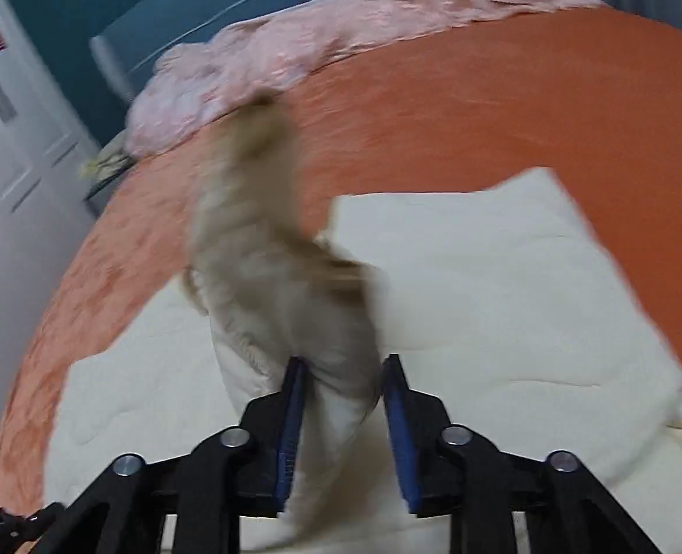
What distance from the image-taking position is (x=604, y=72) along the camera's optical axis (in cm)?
36.9

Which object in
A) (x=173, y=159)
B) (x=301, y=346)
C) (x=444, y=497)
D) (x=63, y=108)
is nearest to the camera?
(x=444, y=497)

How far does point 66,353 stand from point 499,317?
0.549 meters

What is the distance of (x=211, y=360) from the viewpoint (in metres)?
0.281

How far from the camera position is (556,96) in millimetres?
365

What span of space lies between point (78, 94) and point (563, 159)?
1.843m

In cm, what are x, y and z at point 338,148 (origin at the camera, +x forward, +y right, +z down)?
(46.8, -0.3, -17.5)

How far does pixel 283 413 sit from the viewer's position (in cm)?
8.8

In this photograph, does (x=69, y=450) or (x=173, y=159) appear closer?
(x=69, y=450)

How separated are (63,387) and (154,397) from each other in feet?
0.714

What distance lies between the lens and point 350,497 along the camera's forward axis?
15.5 cm

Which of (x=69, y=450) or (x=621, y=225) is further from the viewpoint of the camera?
(x=69, y=450)

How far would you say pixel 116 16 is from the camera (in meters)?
0.960

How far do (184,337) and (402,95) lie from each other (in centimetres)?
47.6

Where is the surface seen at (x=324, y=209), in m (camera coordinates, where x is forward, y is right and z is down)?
(0.372, -0.017, -0.071)

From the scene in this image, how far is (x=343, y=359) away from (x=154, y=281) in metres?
0.396

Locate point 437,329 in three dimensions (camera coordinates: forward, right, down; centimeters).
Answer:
(21.7, 6.0, 3.3)

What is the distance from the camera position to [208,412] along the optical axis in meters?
0.247

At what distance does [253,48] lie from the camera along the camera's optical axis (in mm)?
888

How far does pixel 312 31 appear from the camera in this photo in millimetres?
833

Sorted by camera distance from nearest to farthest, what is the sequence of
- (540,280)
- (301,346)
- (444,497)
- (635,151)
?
(444,497), (301,346), (540,280), (635,151)

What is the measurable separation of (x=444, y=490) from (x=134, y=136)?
1315mm
